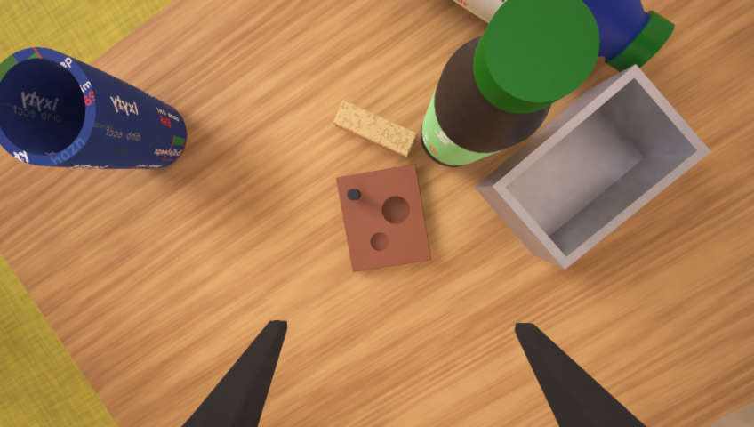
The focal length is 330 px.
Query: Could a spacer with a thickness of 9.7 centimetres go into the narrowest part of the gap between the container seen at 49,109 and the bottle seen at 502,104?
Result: yes
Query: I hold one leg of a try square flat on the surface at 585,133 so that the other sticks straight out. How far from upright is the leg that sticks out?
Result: 0 deg
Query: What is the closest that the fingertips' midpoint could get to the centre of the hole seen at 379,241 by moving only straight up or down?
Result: 1.8 centimetres
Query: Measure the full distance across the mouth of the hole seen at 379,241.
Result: 1.2 centimetres
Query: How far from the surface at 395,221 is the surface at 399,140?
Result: 5.4 centimetres
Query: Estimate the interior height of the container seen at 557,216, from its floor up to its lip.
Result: 3.8 centimetres
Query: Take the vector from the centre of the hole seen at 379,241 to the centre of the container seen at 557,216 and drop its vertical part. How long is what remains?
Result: 12.8 centimetres
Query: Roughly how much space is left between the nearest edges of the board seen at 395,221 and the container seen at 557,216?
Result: 3.7 centimetres
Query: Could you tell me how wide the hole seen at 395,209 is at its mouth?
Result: 1.9 centimetres
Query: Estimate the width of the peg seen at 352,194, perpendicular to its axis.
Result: 0.7 centimetres
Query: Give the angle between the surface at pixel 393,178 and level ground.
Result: 0 deg
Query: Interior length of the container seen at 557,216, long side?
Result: 8.7 centimetres
